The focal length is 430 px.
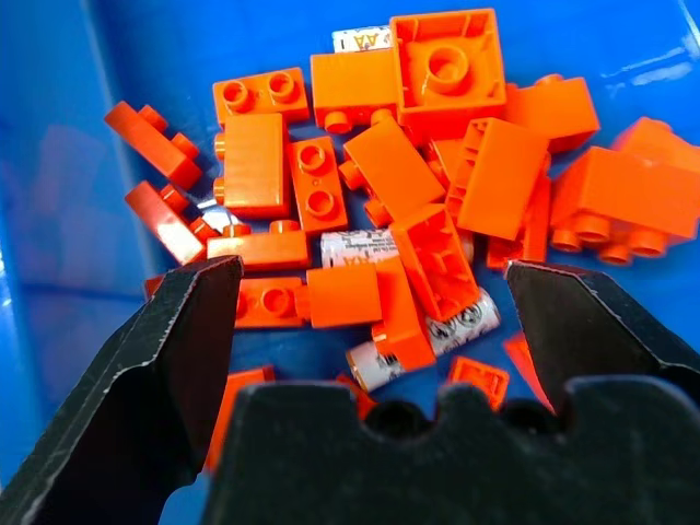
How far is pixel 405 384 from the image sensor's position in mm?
131

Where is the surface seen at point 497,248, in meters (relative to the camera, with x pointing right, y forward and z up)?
(0.046, 0.131, 0.004)

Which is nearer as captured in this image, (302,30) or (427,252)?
(427,252)

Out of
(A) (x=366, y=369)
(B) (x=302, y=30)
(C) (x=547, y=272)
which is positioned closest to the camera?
(C) (x=547, y=272)

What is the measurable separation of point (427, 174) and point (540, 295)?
0.06 meters

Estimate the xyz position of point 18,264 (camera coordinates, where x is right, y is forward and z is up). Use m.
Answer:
(-0.065, 0.085, 0.000)

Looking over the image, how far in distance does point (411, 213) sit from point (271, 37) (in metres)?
0.09

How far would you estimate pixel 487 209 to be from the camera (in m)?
0.12

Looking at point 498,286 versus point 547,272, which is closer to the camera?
point 547,272

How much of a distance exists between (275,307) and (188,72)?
0.300 feet

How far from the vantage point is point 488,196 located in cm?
12.1

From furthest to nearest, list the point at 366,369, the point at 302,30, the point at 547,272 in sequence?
the point at 302,30
the point at 366,369
the point at 547,272

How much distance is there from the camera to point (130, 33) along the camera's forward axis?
0.510 feet

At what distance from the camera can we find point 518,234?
12.9cm

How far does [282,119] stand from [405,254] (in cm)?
5.7

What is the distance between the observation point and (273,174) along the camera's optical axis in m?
0.13

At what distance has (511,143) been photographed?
0.12m

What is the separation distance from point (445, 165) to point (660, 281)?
0.254ft

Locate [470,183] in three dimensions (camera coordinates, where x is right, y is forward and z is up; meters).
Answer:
(0.036, 0.122, 0.022)

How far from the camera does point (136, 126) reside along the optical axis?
0.13m

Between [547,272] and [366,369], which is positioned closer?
[547,272]

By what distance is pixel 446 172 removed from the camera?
0.430 feet

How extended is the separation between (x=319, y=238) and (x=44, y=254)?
2.83 inches
